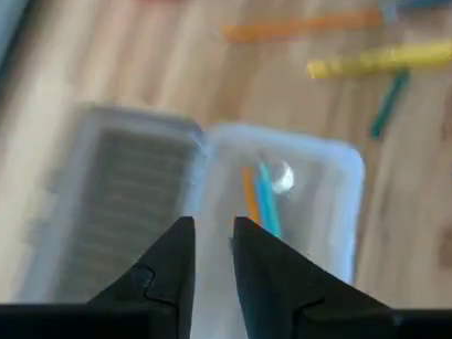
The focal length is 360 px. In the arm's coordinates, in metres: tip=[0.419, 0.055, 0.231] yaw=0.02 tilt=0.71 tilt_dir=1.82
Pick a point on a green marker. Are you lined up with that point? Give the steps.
Green marker: pixel (400, 81)
Going straight down, the gripper lands at: (248, 278)
Gap right in the picture ≈ 0.154 m
Gap up in the picture ≈ 0.176 m
Picture right, in the arm's axes = (cos(yaw), sin(yaw)) = (cos(0.02), sin(0.02)) = (1.000, 0.020)
Picture up, in the arm's axes = (-sin(yaw), cos(yaw)) = (-0.020, 1.000)
Move = gap right * picture right + gap up * picture up = 0.154 * (1.000, 0.020) + 0.176 * (-0.020, 1.000) = (0.150, 0.179) m
Target = tip + move = (0.419, 0.055) + (0.150, 0.179) = (0.569, 0.234) m
Distance to move = sqrt(0.150^2 + 0.179^2) = 0.234 m
Lined up (within 0.02 m)? 0.234 >= 0.02, so no
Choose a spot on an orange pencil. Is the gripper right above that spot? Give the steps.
Orange pencil: pixel (358, 20)
Going straight down, the gripper lands at: (248, 278)
Gap right in the picture ≈ 0.125 m
Gap up in the picture ≈ 0.248 m
Picture right, in the arm's axes = (cos(yaw), sin(yaw)) = (cos(0.02), sin(0.02)) = (1.000, 0.020)
Picture up, in the arm's axes = (-sin(yaw), cos(yaw)) = (-0.020, 1.000)
Move = gap right * picture right + gap up * picture up = 0.125 * (1.000, 0.020) + 0.248 * (-0.020, 1.000) = (0.120, 0.251) m
Target = tip + move = (0.419, 0.055) + (0.120, 0.251) = (0.539, 0.306) m
Distance to move = sqrt(0.120^2 + 0.251^2) = 0.278 m
Lined up (within 0.02 m)? 0.278 >= 0.02, so no
